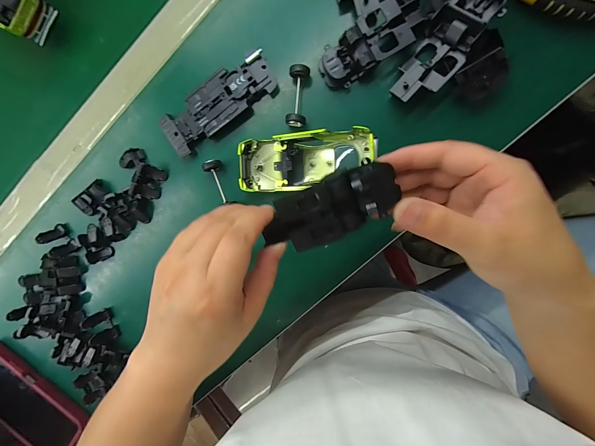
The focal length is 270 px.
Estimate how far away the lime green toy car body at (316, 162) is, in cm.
26.5
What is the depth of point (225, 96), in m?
0.272
